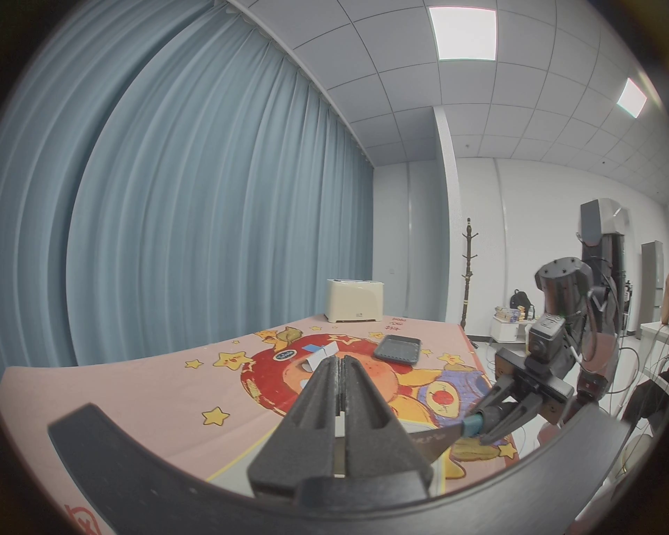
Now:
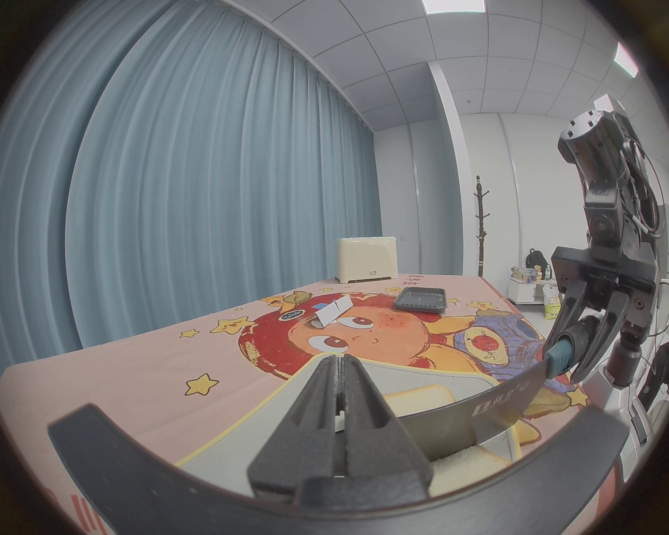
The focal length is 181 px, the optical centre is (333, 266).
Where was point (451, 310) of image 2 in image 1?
[422, 362]
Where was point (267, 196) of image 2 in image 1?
[267, 224]
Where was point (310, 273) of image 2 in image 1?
[299, 303]
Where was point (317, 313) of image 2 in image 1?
[307, 357]
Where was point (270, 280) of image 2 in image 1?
[261, 307]
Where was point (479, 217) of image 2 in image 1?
[467, 257]
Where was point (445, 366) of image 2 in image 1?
[405, 415]
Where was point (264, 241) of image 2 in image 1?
[259, 267]
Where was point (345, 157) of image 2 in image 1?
[345, 191]
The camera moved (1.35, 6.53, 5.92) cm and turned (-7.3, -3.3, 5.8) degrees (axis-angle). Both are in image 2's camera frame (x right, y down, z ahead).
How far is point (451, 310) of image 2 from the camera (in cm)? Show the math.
In image 1: (422, 362)
Lens distortion: too large to triangulate
Depth ~ 31.6 cm
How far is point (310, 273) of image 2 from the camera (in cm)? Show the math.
In image 1: (299, 303)
Lens distortion: small
Without the rotation = (299, 303) rotated by (7.3, 3.3, -5.8) degrees = (313, 282)
Disparity in y = 282 - 273 = 9 px, too small to triangulate
Depth ~ 146.1 cm
